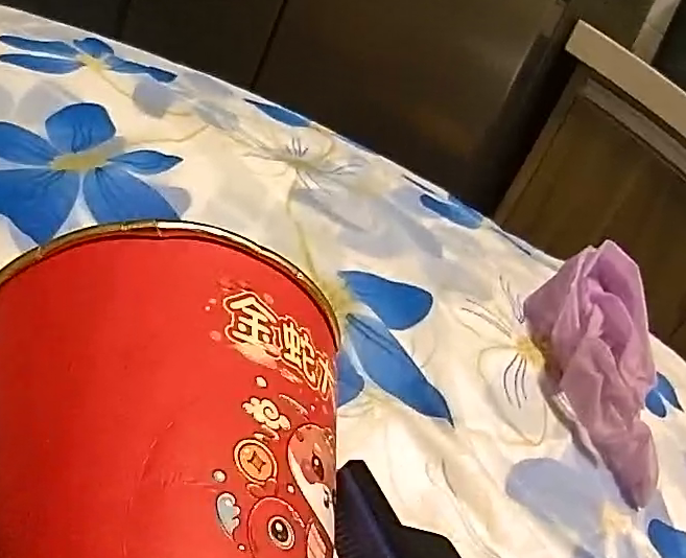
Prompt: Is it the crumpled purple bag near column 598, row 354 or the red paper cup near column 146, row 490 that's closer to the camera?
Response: The red paper cup.

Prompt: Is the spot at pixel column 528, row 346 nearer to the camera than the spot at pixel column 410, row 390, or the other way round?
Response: The spot at pixel column 410, row 390.

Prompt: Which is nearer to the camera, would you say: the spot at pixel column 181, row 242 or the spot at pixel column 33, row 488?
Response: The spot at pixel column 33, row 488.

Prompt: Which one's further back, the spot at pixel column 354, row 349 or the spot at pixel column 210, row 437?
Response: The spot at pixel column 354, row 349.

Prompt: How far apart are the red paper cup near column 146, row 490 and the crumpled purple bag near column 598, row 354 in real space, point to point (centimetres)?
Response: ~21.1 cm.

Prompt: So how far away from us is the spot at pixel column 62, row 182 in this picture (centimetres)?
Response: ~21.2 cm.

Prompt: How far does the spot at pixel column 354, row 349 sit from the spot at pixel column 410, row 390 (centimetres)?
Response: ~2.4 cm.

